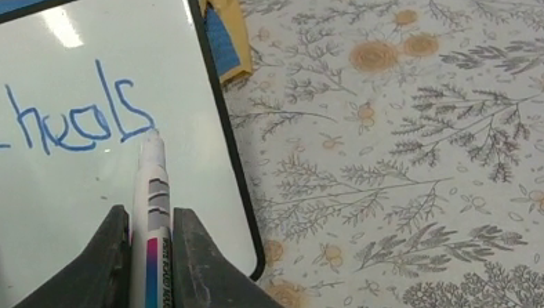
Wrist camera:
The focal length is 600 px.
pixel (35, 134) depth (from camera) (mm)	362
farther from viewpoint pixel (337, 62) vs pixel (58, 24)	pixel (337, 62)
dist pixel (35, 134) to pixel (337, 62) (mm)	288
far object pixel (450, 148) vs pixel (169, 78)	pixel (450, 148)
